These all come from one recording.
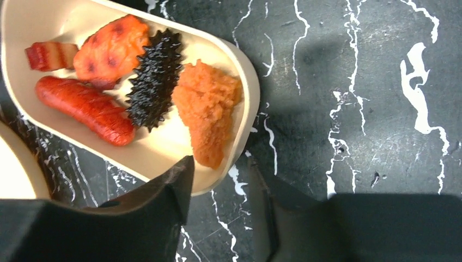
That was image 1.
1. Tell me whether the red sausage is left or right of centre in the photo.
left
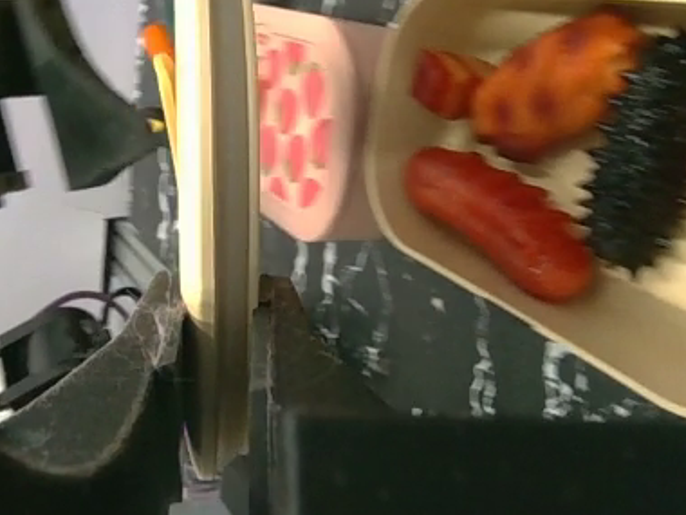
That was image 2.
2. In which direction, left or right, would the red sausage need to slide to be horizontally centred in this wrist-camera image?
left
